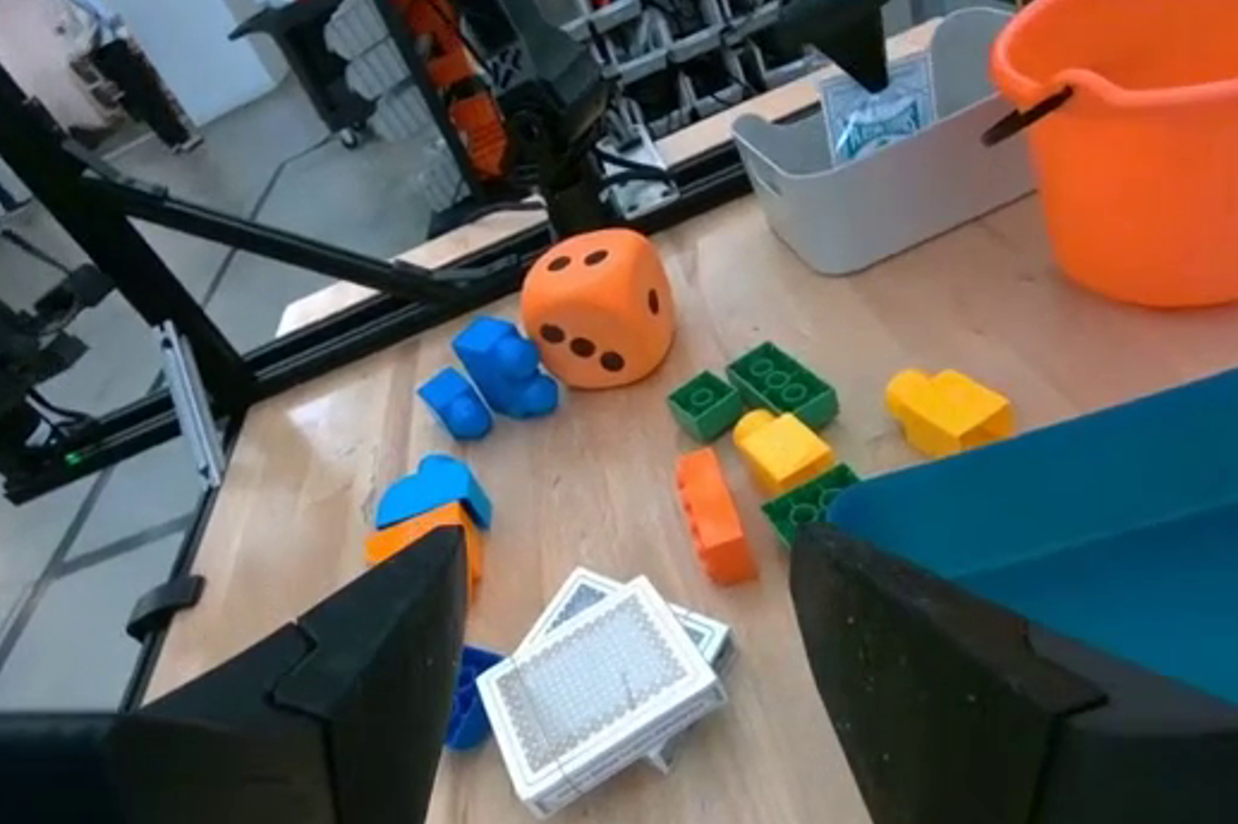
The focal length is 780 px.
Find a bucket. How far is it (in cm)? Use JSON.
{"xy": [1184, 226], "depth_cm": 34.0}
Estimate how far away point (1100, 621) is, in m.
0.295
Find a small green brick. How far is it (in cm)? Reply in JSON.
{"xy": [779, 384], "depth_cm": 42.8}
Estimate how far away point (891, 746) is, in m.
0.079
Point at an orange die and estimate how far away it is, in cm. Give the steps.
Position in the image: (599, 310)
Edges: (598, 233), (598, 386)
Size in pixels = 386 - 233 = 153 px
True size: about 10.2 cm
Distance = focal length * true size / size in pixels = 780 * 10.2 / 153 = 52.0 cm
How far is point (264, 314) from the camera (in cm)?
315.5
